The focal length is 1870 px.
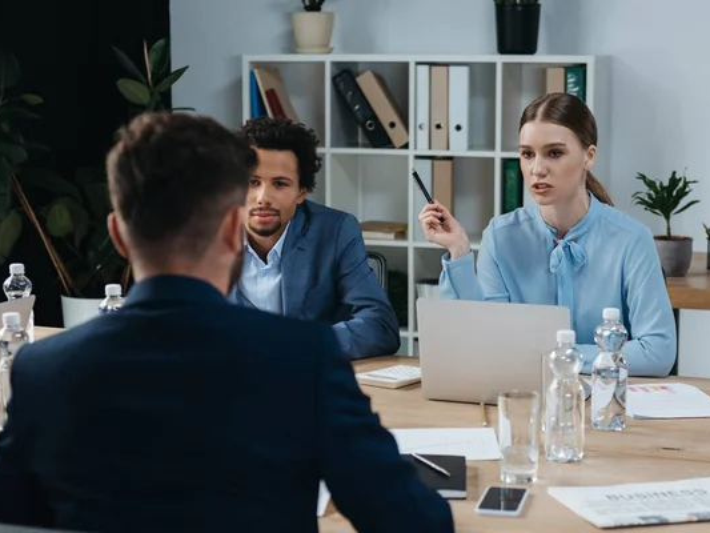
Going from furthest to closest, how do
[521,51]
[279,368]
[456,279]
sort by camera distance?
[521,51], [456,279], [279,368]

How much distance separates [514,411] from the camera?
286 centimetres

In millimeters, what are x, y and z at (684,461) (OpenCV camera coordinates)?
(539, 320, 3056)

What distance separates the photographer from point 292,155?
4751 millimetres

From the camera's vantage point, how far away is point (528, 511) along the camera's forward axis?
8.87 ft

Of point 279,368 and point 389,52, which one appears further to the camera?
point 389,52

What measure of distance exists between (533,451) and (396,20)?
15.5 feet

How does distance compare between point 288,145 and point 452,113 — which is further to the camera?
point 452,113

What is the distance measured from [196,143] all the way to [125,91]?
4836mm

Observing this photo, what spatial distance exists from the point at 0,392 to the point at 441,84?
12.4ft

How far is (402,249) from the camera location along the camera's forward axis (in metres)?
7.65

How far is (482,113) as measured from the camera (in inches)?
292

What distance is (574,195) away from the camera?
4453 millimetres

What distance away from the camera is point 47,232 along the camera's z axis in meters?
7.07

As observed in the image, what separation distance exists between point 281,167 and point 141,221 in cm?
263

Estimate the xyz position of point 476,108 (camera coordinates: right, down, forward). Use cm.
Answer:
(48, -63, 742)

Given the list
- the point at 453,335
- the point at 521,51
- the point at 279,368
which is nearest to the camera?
the point at 279,368

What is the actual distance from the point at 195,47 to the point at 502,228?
3521mm

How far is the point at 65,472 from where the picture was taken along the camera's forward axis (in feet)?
6.71

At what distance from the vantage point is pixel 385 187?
770cm

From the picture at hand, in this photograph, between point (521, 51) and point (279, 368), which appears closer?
point (279, 368)

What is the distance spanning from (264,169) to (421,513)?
260 cm

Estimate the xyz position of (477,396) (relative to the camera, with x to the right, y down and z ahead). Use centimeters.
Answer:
(24, 25, 364)
